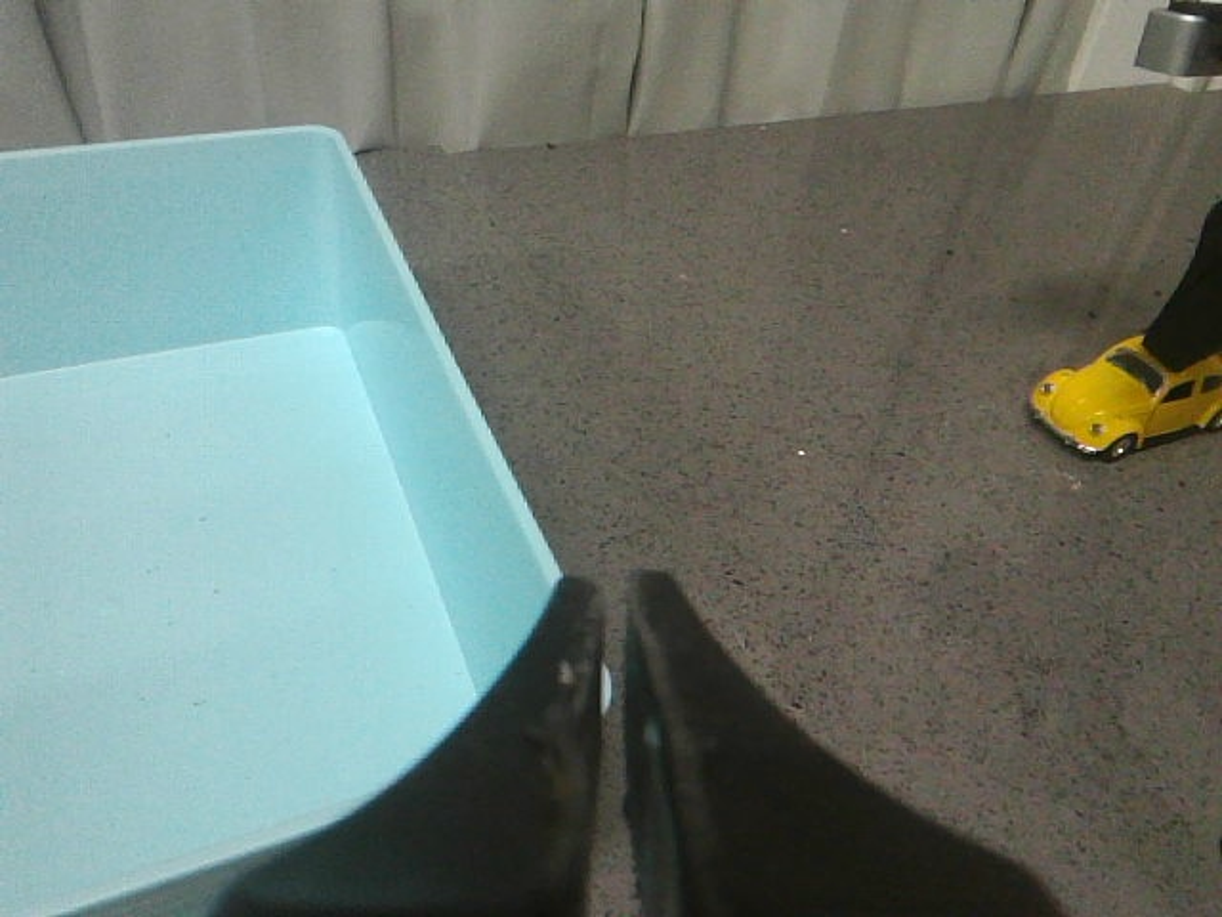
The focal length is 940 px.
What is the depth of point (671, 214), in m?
0.607
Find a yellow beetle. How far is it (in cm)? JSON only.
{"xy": [1110, 405], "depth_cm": 44.0}
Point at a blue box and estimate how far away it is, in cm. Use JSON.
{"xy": [277, 562], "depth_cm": 35.6}
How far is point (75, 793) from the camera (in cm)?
28.4
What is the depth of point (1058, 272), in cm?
58.6
